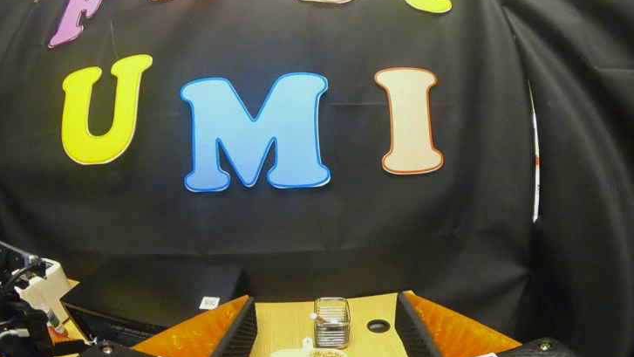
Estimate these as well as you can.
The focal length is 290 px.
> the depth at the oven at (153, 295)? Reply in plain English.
It's 15.8 inches away.
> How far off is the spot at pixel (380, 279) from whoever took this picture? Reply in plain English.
26.7 inches or so.
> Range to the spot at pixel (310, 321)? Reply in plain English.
23.3 inches.
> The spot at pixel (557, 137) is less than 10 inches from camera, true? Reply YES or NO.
NO
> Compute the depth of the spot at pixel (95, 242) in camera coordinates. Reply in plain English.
The depth is 22.9 inches.
